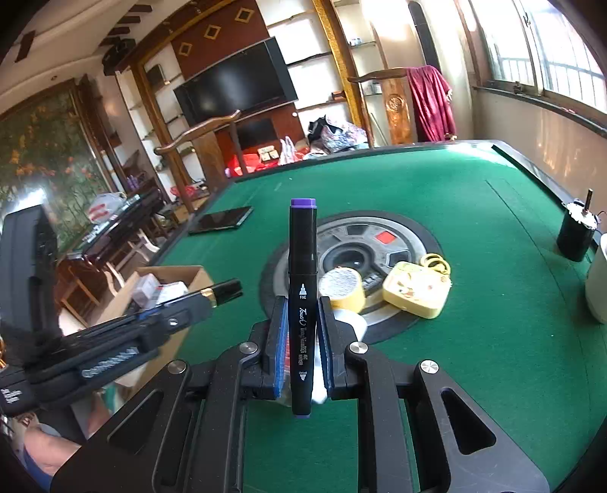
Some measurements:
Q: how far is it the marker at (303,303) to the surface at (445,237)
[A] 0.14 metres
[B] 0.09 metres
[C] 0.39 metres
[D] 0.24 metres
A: [D] 0.24 metres
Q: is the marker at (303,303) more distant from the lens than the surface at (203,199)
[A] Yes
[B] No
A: [B] No
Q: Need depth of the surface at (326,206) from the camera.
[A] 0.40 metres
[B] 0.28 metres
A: [A] 0.40 metres
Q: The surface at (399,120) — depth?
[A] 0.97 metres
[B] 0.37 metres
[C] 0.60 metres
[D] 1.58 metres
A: [A] 0.97 metres
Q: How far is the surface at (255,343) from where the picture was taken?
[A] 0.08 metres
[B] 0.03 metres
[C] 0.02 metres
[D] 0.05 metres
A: [A] 0.08 metres
